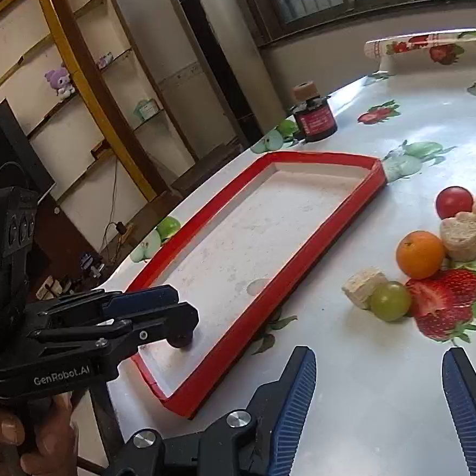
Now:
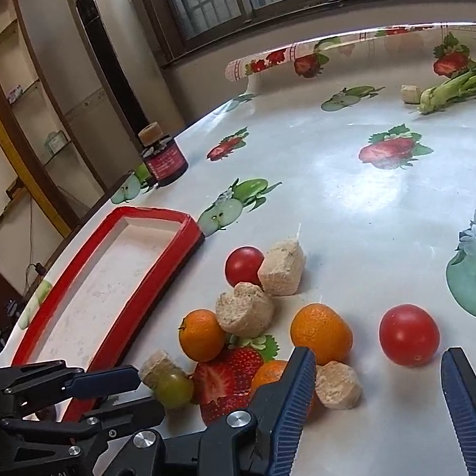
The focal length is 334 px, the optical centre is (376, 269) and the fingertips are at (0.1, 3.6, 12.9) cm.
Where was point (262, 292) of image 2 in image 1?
out of view
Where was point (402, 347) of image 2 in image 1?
out of view
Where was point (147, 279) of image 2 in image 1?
[339, 209]
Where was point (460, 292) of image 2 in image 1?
out of view
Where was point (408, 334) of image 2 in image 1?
out of view
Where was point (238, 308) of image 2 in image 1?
[465, 230]
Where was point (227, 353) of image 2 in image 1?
[441, 273]
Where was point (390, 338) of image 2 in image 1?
out of view
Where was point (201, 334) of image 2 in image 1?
[427, 250]
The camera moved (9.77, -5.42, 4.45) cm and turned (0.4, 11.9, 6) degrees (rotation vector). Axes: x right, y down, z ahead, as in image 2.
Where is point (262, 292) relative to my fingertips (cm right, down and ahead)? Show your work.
In image 1: out of view, so can't triangulate
Depth ≈ 20.8 cm
Right of the camera ≈ -7.4 cm
Down from the camera ≈ 1.5 cm
From the fingertips = (right, down, depth) - fingertips = (-7.4, 1.5, 20.8) - (0.1, 3.6, 12.9) = (-7.5, -2.1, 7.9) cm
If I closed now, would that point be between the fingertips? no
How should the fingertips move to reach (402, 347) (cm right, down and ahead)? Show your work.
In image 1: out of view, so can't triangulate
Depth ≈ 16.4 cm
Right of the camera = (x - centre x) · depth / focal length = (402 - 376) · 16.4 / 334 = 1.3 cm
Down from the camera = (y - centre y) · depth / focal length = (347 - 269) · 16.4 / 334 = 3.8 cm
From the fingertips = (right, down, depth) - fingertips = (1.3, 3.8, 16.4) - (0.1, 3.6, 12.9) = (1.2, 0.2, 3.5) cm
If I closed now, would that point be between the fingertips? no
